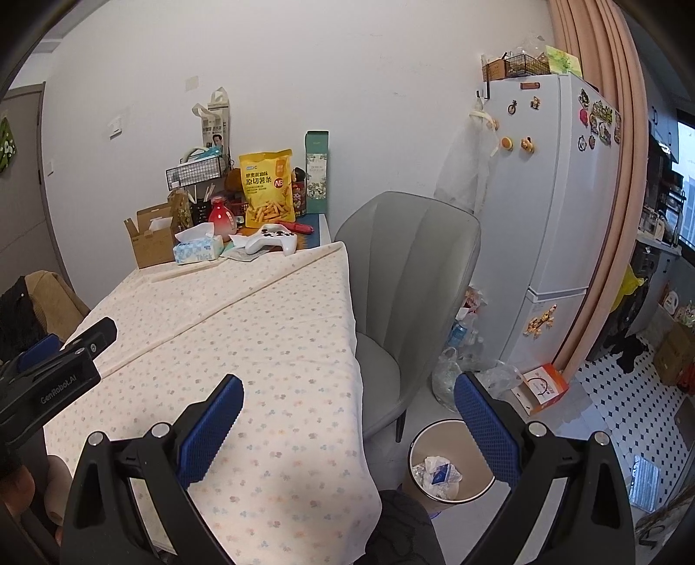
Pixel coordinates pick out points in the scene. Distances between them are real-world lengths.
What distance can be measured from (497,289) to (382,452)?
0.863 meters

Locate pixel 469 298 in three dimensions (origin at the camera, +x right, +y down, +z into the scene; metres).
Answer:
(0.610, 0.003, 1.242)

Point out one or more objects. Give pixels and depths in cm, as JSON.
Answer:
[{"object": "grey chair", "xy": [413, 278], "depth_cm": 70.3}, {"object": "white fridge", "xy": [552, 208], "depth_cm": 68.8}, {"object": "round trash bin", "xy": [451, 465], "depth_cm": 68.1}]

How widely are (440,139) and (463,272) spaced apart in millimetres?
845

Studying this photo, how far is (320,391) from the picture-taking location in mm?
350

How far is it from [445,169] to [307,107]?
26.75 inches

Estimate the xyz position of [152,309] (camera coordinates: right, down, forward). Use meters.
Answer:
(-0.452, 0.026, 0.497)

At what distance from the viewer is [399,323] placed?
0.764 meters

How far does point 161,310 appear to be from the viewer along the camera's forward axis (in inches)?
19.54

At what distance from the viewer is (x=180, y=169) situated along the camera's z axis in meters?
0.834

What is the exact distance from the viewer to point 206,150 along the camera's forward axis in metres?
0.858

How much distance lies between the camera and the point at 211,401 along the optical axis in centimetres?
8.2

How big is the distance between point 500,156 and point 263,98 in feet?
3.376

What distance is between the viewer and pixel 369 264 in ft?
2.694

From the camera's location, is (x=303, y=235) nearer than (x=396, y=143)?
Yes

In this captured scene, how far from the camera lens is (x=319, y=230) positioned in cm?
90.7

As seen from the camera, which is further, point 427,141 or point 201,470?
point 427,141

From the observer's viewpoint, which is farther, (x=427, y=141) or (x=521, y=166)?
(x=427, y=141)
